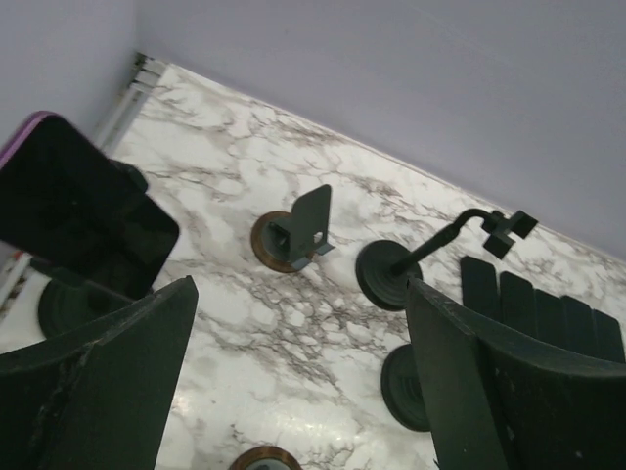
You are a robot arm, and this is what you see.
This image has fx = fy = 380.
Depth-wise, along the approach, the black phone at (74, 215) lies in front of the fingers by 7.3 centimetres.
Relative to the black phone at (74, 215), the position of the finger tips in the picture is lower.
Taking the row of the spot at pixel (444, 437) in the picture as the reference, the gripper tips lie above it.
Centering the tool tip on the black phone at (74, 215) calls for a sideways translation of 13.5 centimetres left.
